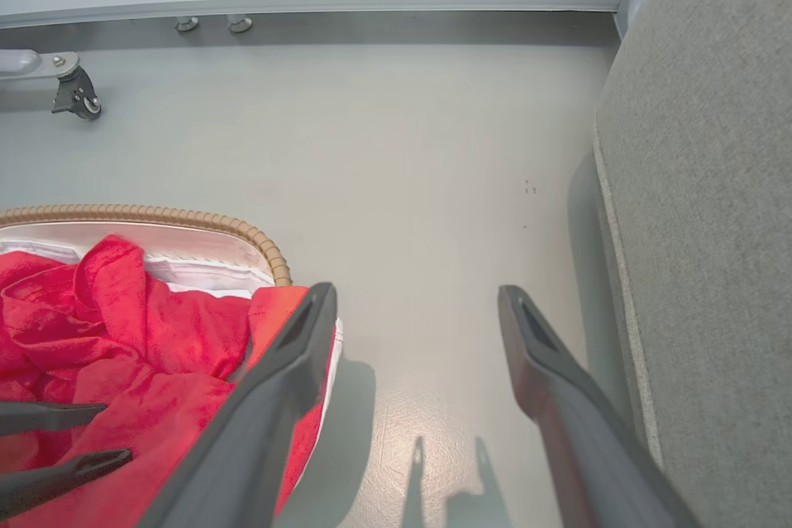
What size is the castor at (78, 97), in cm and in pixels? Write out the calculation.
Real size ≈ 6.1 cm
Edges: (75, 114), (85, 71)
Apparent size = sqrt((85 - 75)^2 + (114 - 71)^2) = 44 px
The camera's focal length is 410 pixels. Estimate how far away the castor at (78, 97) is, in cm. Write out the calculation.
Depth = focal length * real size / apparent size = 410 * 6.1 / 44 = 56.8 cm
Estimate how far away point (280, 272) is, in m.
0.257
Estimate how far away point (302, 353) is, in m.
0.085
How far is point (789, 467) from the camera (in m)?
0.137
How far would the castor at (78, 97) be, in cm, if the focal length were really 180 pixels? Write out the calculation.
Depth = focal length * real size / apparent size = 180 * 6.1 / 44 = 25.0 cm
